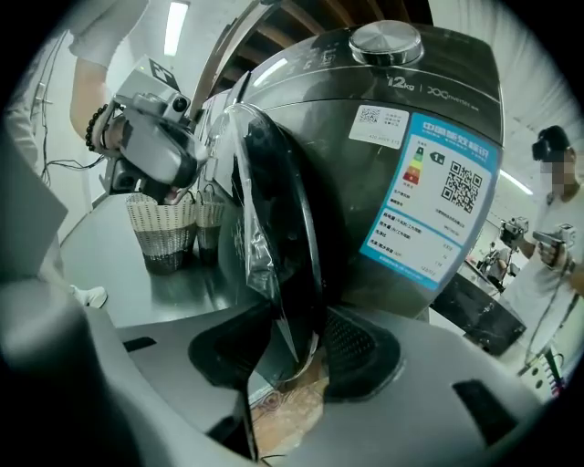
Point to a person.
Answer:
[547,247]

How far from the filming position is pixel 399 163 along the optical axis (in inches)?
2.90

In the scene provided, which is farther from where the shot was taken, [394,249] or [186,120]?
[186,120]

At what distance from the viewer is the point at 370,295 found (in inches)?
3.76

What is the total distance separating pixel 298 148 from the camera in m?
0.128

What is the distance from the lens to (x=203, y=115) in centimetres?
66.0

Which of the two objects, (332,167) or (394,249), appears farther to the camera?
(332,167)

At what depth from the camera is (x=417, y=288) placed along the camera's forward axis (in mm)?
73

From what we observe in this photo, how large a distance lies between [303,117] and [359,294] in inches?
6.92

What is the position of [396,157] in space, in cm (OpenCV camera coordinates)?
(6.9, -5.0, 7.4)

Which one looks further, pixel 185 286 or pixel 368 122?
pixel 185 286

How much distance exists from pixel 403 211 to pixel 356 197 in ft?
0.114

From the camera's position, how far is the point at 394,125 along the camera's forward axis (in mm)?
70

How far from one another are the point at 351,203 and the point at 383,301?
0.080m

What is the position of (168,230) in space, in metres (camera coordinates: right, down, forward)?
(-0.615, -0.005, 0.542)

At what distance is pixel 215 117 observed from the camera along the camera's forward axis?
1.880ft

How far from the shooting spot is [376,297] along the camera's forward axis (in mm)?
92

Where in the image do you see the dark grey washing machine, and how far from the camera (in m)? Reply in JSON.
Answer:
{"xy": [392, 138], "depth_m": 0.073}
